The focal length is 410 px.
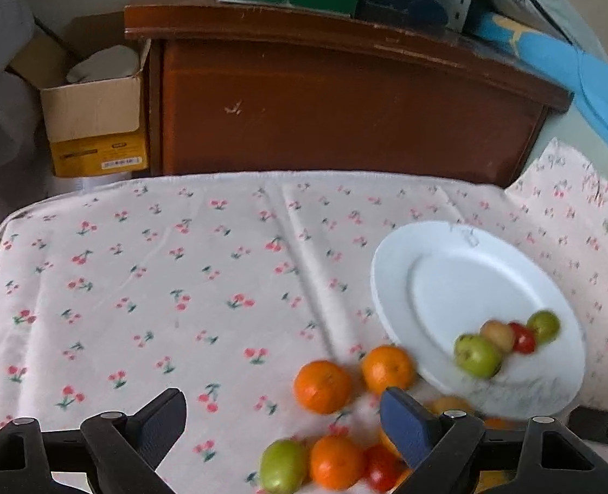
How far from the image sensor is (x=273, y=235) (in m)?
0.33

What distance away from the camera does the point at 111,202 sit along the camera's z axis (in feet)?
1.06

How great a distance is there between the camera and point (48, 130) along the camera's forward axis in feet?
1.31

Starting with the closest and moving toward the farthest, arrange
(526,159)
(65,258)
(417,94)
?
1. (65,258)
2. (417,94)
3. (526,159)

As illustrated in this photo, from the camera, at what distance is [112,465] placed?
0.07 m

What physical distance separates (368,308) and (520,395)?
129 mm

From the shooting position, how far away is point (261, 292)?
28.1 cm

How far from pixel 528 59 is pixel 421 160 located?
249mm

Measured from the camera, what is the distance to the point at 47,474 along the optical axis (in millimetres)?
57

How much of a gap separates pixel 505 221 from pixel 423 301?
0.21 meters

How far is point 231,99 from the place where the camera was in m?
0.34

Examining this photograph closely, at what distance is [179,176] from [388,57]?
0.22 meters

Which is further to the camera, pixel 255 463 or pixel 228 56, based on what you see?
pixel 228 56

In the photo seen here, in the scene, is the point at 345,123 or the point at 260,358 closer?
the point at 260,358

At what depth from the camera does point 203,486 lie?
0.565 feet

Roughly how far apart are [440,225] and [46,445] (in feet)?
1.16

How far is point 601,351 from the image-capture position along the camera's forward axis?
304 mm

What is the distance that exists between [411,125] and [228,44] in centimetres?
20.3

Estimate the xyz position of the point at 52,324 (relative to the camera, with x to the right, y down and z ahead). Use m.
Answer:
(-0.163, 0.046, 0.223)

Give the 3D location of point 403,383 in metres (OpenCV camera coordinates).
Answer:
(0.060, 0.079, 0.224)

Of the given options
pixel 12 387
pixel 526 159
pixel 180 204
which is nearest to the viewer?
pixel 12 387

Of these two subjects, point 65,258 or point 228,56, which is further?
point 228,56

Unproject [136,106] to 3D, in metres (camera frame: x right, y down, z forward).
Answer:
(-0.193, -0.171, 0.427)
